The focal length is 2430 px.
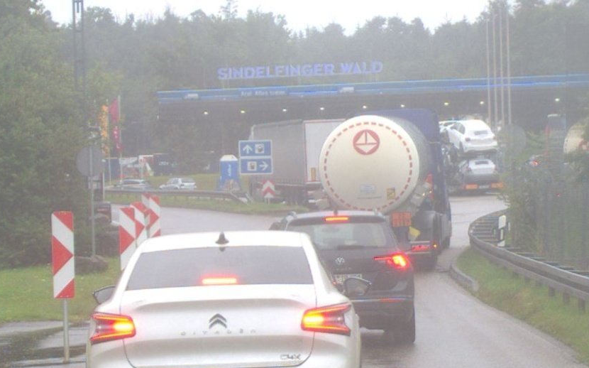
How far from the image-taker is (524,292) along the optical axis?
39808mm

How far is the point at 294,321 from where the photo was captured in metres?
14.5

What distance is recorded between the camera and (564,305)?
34.6m

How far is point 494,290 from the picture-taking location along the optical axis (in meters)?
42.5

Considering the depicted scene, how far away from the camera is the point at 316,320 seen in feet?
47.5
